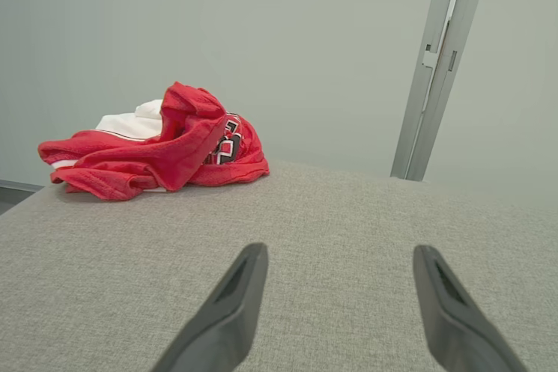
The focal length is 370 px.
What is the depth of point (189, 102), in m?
0.319
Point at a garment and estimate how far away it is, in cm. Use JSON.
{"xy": [117, 161], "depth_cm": 33.8}
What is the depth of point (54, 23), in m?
0.684
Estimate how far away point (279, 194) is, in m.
0.381
